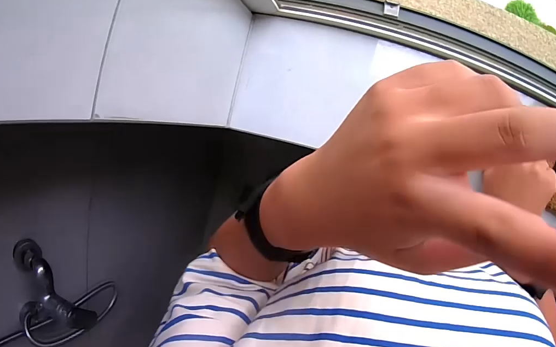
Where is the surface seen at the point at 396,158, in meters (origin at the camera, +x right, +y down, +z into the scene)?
(0.044, -0.006, 0.119)

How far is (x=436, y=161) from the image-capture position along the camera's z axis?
0.350 ft

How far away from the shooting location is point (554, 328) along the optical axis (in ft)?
0.90

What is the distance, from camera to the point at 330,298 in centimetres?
20.8

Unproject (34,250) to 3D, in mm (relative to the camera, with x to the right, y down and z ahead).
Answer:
(-469, 133, 510)

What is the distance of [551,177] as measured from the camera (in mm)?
273

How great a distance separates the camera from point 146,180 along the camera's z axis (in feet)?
2.98

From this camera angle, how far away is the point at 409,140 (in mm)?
117

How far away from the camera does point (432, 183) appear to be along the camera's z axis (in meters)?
0.11

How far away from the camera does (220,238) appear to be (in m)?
0.31

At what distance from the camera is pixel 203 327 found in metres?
0.22

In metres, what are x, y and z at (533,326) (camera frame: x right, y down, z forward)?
(0.192, 0.107, 0.177)
